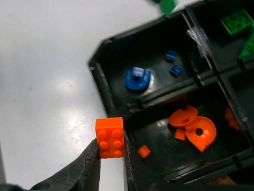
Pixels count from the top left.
Could you tell me the width of the orange brick at (110, 138), in centimetres?
approximately 1.7 centimeters
Sanity check: how long is the orange brick at (110, 138) really, in centimetres?
approximately 2.6 centimeters
Give me the range from the camera to the orange brick at (110, 138). (Unit: centimetres)
approximately 13.9 centimeters
